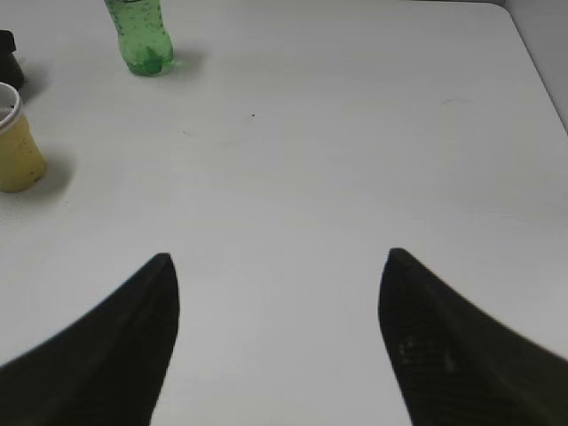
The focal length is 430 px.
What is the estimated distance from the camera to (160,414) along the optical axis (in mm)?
301

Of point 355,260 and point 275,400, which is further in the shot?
point 355,260

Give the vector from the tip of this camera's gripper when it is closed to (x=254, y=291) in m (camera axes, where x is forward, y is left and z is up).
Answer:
(0.233, 0.025, -0.051)

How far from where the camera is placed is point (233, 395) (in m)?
0.308

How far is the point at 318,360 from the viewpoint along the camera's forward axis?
0.321m

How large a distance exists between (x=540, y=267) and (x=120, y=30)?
1.539 ft

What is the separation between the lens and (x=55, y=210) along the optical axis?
0.403 metres

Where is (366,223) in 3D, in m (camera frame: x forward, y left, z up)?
(0.393, -0.073, -0.024)

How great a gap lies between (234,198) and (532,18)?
17.22 inches

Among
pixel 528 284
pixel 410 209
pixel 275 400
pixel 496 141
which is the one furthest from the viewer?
pixel 496 141

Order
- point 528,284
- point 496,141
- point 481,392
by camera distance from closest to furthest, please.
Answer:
point 481,392 → point 528,284 → point 496,141

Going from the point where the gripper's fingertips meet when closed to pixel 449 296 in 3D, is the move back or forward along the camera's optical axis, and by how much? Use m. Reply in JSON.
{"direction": "back", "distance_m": 0.028}

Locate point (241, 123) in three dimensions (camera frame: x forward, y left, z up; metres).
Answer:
(0.473, 0.048, 0.080)

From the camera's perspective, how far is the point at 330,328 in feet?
1.099

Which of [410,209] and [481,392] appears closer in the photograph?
[481,392]

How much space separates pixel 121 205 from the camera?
1.334ft

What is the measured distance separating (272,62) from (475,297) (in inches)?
13.84

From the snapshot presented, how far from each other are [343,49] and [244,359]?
397 mm

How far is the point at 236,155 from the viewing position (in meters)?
0.444

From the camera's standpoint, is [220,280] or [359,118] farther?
[359,118]

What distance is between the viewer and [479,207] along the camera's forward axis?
0.402 m

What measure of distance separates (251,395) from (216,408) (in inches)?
1.00

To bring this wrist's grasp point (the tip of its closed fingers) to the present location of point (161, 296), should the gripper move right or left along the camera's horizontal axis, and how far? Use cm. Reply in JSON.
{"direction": "left", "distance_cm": 2.8}

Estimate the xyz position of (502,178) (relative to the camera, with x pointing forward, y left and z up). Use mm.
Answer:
(423, -209, 18)

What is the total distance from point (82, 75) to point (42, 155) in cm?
14.4

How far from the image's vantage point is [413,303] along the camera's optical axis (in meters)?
0.098

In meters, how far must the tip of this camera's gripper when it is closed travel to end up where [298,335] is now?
0.226
